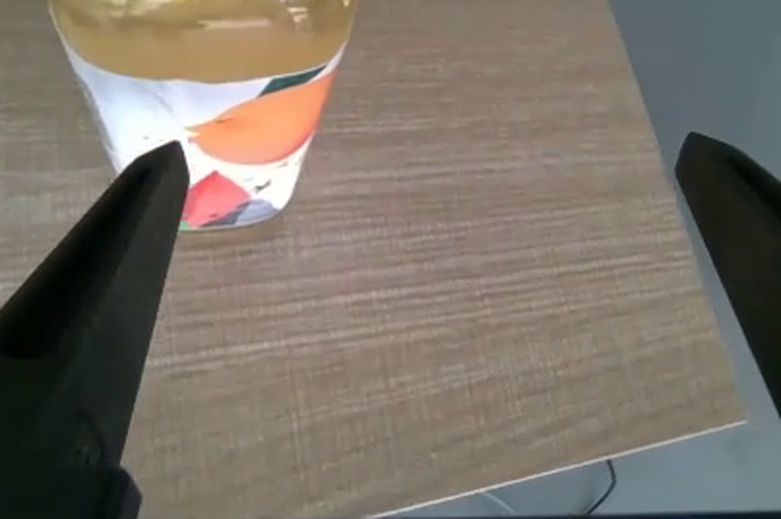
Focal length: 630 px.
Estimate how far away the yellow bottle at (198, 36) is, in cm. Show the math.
Physical size ≈ 5.6 cm
Edge pixels: (61, 36), (347, 36)
Apparent size = 347 - 61 = 286 px
Depth = focal length × physical size / apparent size = 630 × 5.6 / 286 = 12.3 cm
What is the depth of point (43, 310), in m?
0.083
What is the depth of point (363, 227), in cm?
25.7
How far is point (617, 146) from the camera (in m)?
0.308
